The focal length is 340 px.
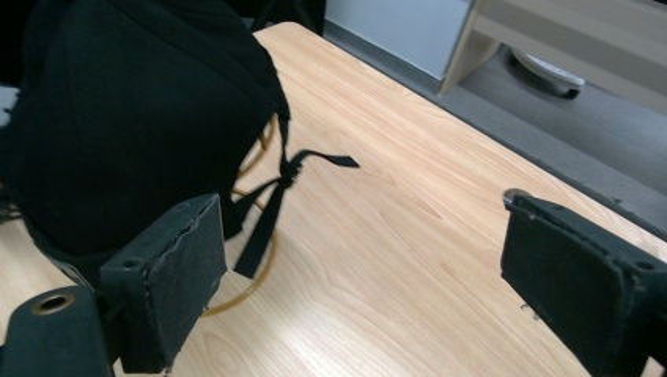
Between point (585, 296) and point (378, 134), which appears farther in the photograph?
point (378, 134)

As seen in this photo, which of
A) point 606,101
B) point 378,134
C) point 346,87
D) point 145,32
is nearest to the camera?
point 145,32

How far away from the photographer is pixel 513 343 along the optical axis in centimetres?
33.3

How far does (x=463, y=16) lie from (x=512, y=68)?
65.3 centimetres

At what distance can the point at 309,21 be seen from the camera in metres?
1.493

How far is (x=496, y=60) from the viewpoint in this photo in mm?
1847

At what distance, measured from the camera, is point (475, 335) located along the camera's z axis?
1.097 feet

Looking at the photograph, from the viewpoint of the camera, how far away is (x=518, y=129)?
1.495m

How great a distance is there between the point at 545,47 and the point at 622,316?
4.822 ft

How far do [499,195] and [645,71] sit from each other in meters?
1.074

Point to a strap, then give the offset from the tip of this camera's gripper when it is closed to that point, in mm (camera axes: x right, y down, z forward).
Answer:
[271, 208], offset (-53, 8, 133)

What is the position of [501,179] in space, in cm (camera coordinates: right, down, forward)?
(23.1, -1.1, 46.9)

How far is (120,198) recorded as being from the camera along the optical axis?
0.169m

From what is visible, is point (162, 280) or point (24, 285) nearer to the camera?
point (162, 280)

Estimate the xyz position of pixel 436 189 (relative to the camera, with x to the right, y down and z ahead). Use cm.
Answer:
(13.6, 0.1, 44.8)

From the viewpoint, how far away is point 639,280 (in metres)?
0.058

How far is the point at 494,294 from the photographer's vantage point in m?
0.363

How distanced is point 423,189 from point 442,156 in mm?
73
